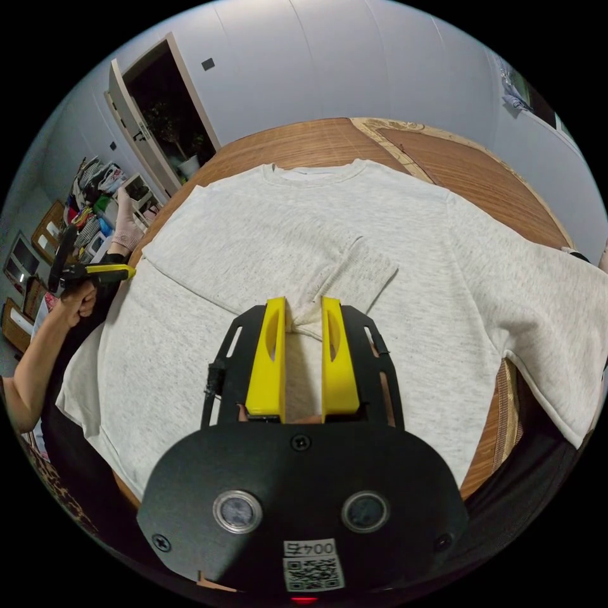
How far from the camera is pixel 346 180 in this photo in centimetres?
30.4

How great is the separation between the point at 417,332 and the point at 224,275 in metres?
0.262

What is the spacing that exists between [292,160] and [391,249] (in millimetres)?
458

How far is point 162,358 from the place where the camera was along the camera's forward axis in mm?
214

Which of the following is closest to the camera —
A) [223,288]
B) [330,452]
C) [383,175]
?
[330,452]

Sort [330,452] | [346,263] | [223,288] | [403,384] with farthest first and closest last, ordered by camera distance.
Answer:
[223,288] → [346,263] → [403,384] → [330,452]

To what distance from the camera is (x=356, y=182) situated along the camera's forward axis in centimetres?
29.3

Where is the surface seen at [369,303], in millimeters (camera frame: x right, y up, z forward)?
(72, 5, 182)

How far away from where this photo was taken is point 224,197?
1.209 ft

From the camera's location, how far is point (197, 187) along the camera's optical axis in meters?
0.426

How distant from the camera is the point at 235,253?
0.862ft

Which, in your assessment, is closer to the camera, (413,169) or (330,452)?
(330,452)

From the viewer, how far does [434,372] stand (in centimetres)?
13.9

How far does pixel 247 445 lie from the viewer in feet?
0.144

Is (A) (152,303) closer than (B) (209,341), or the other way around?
(B) (209,341)

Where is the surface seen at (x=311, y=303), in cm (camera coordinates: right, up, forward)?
(1.0, 0.6, 19.4)

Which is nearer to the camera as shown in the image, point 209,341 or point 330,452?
point 330,452

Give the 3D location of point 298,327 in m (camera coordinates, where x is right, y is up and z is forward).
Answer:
(-0.004, -0.020, 0.187)

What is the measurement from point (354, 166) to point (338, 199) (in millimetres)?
132

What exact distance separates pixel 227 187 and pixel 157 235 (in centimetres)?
23.7

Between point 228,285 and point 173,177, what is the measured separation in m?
1.809

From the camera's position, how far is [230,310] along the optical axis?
0.725 feet

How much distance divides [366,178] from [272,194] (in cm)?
20.2
